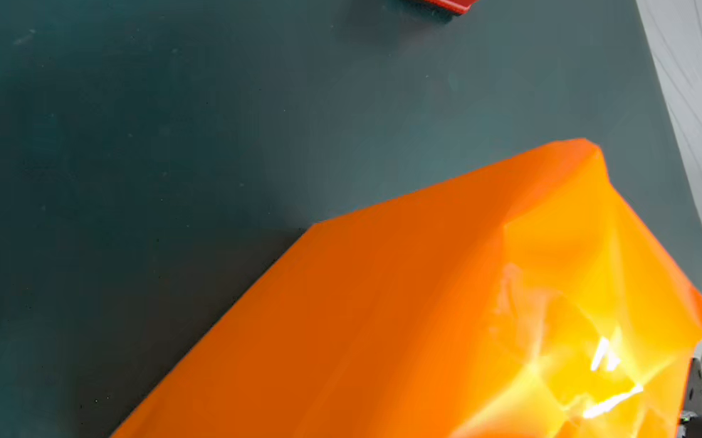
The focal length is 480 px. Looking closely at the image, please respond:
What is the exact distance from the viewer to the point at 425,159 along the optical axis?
0.936ft

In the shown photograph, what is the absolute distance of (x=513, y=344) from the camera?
9.4 centimetres

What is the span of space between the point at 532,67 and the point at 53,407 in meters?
0.376

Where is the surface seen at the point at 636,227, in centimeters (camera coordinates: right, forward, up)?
(7.0, 11.8, -0.2)

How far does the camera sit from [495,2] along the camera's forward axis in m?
0.363

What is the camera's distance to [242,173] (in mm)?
207

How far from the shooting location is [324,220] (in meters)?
0.231

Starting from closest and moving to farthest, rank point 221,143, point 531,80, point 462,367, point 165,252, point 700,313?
point 462,367 → point 700,313 → point 165,252 → point 221,143 → point 531,80

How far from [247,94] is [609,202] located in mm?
154

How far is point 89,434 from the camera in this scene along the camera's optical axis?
0.156m

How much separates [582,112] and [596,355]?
0.387 meters

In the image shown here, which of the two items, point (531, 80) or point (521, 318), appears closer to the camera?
point (521, 318)

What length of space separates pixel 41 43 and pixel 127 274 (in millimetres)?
80

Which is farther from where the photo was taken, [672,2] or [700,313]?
[672,2]

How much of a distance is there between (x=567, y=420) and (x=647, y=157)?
526 millimetres

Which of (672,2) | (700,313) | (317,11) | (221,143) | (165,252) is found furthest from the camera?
(672,2)

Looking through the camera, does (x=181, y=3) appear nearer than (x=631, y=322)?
No

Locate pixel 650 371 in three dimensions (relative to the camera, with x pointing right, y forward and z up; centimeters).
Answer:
(6.8, 10.8, -3.3)

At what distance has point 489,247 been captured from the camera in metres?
0.104

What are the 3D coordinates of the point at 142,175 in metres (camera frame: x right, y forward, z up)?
(-0.078, 0.179, 0.015)

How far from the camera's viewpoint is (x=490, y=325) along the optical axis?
0.312 feet

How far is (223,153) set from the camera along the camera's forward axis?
20.2cm

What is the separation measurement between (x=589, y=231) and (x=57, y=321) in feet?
0.526
